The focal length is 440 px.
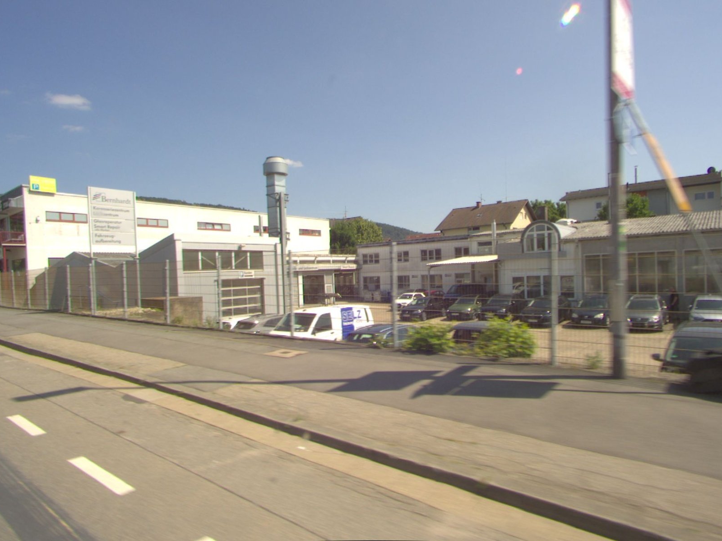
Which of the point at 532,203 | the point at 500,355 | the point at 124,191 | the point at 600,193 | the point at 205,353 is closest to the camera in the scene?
the point at 500,355

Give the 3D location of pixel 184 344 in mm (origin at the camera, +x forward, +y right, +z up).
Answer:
(8725, -3442, -1391)

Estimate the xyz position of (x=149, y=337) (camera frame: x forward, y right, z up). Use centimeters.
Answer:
(957, -452, -139)

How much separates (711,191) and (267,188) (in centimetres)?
5579

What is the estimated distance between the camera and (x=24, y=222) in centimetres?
4068

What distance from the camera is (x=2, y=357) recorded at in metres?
8.89

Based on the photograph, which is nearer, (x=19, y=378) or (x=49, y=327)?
(x=19, y=378)

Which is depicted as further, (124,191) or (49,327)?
(124,191)

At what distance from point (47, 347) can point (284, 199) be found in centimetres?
1843

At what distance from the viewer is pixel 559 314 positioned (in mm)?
5615

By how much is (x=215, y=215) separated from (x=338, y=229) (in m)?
20.5

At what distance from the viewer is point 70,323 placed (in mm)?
12801

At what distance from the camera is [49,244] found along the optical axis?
40228mm

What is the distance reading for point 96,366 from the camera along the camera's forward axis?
290 inches

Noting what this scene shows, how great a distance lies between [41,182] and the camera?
39780 mm

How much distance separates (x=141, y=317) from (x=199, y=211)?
39463mm

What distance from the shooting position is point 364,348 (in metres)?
7.35

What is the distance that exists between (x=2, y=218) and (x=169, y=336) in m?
47.3

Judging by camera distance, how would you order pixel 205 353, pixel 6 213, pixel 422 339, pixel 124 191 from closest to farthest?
pixel 422 339 → pixel 205 353 → pixel 124 191 → pixel 6 213

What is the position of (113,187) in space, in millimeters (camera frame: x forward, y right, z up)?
(16959, -9287, 2998)

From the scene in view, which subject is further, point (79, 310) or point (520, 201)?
point (520, 201)

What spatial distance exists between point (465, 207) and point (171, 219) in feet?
161

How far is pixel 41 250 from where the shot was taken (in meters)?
39.7
